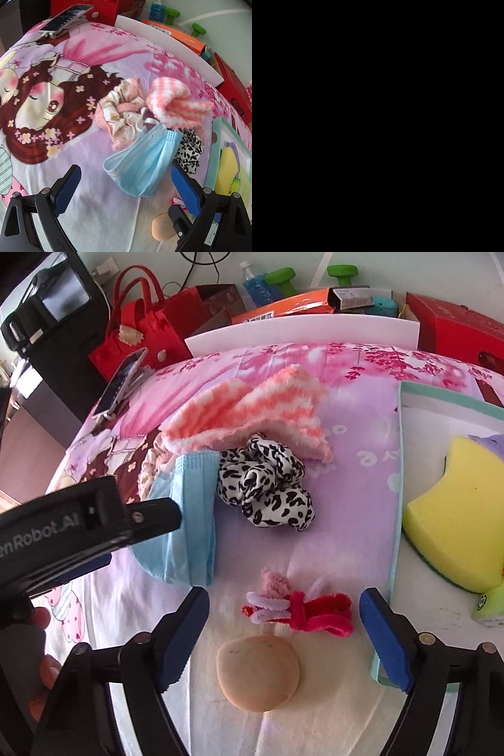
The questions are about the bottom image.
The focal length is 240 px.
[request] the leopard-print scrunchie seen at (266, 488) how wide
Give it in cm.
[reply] 5.5 cm
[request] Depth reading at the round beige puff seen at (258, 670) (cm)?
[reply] 11.4 cm
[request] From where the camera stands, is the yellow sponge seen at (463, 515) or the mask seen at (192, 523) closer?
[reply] The yellow sponge
